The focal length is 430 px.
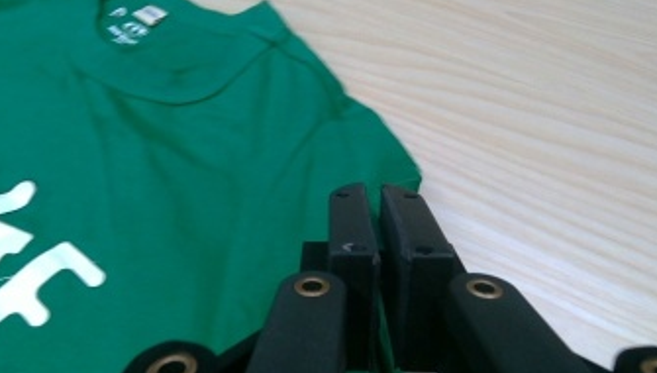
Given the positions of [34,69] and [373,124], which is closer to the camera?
[373,124]

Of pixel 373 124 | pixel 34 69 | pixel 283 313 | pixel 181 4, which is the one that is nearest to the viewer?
pixel 283 313

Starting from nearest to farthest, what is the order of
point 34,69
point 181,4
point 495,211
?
point 495,211 < point 34,69 < point 181,4

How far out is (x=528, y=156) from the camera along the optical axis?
7.34 inches

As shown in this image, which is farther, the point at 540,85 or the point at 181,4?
the point at 181,4

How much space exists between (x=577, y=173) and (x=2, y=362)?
0.225m

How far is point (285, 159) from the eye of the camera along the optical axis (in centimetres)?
18.1

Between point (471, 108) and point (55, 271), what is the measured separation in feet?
0.614

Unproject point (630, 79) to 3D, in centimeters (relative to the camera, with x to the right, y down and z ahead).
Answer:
(15.3, -5.4, 21.4)

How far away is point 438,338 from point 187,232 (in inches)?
4.54

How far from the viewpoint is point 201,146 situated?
18.7 cm

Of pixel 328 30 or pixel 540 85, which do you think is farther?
pixel 328 30

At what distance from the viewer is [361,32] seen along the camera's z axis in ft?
0.774

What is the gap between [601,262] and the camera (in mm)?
158

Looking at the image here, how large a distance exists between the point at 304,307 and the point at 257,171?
0.389ft

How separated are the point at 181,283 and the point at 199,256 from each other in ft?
0.038

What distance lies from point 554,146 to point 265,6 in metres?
0.162

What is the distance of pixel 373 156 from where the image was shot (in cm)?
18.2

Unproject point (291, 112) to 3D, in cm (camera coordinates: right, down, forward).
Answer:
(-1.7, -3.4, 19.7)

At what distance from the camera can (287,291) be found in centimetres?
6.9

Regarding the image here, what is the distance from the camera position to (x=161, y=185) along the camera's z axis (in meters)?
0.176

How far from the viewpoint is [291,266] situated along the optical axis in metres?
0.153

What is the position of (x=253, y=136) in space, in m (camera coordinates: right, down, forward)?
(-0.033, -0.022, 0.189)
